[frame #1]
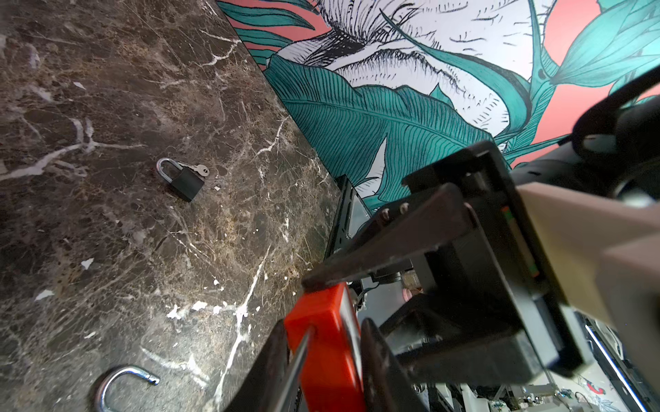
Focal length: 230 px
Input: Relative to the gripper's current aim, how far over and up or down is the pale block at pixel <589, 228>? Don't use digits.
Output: Right nine centimetres and up four centimetres.
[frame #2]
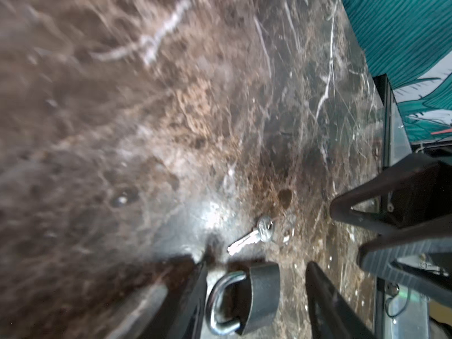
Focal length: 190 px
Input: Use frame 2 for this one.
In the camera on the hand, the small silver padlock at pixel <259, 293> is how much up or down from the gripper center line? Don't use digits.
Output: Down two centimetres.
